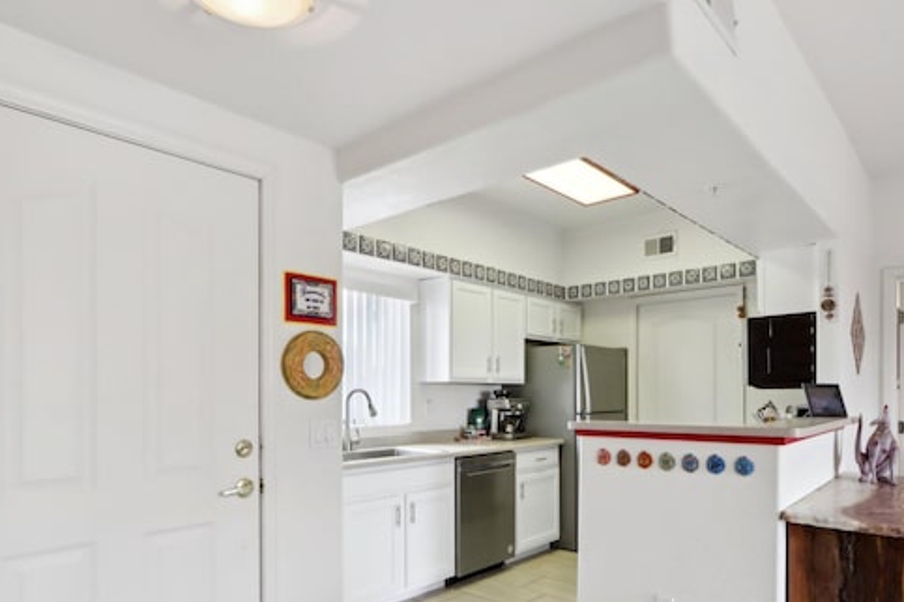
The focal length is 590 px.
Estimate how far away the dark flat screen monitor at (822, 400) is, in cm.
312.3
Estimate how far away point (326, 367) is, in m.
2.270
